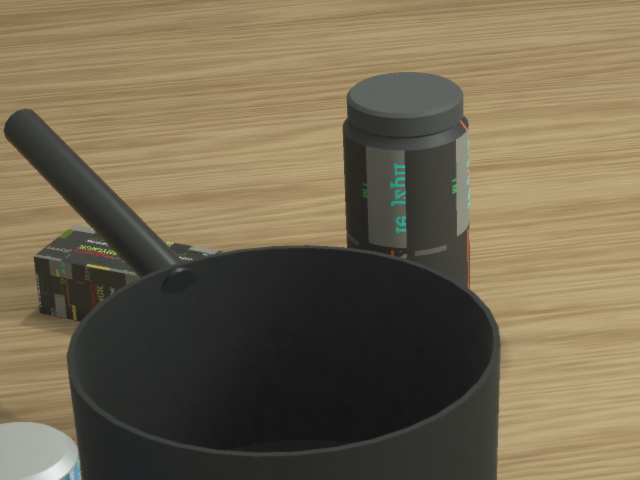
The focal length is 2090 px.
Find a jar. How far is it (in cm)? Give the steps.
Position in the image: (409, 170)
Edges: (345, 181), (468, 180)
Apparent size = sqrt((468 - 345)**2 + (181 - 180)**2) = 123 px
Actual size ~ 6.9 cm
Distance = focal length * actual size / apparent size = 2090 * 6.9 / 123 = 117.2 cm
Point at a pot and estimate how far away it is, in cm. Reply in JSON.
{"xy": [270, 356], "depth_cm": 107.8}
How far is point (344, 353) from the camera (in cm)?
107.4
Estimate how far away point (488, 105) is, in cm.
151.0
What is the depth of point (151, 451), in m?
0.896
